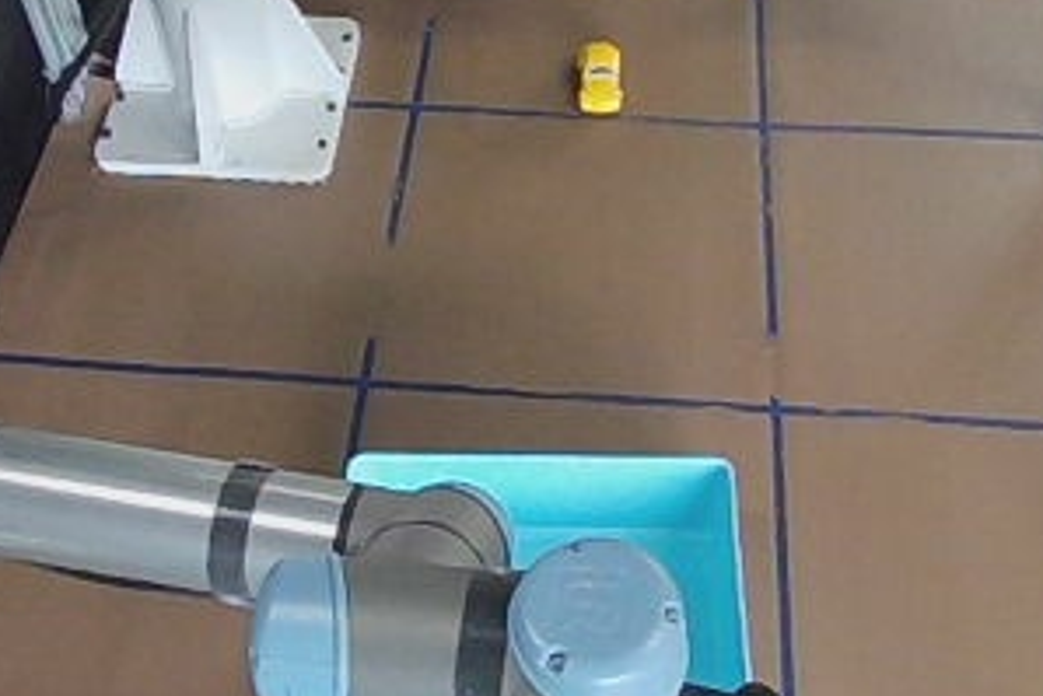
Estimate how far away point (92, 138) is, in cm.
144.5
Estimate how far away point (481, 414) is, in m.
1.231
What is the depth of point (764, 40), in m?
1.556
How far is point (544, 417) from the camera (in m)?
1.232
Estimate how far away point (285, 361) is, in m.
1.268
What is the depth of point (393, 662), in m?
0.564
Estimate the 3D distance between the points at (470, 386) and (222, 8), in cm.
47.2
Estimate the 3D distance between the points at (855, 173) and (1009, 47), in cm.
30.7
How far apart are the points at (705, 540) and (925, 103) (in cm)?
66.0
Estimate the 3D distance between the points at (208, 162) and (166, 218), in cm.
7.9
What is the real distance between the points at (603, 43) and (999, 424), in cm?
63.5
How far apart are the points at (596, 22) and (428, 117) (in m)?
0.258
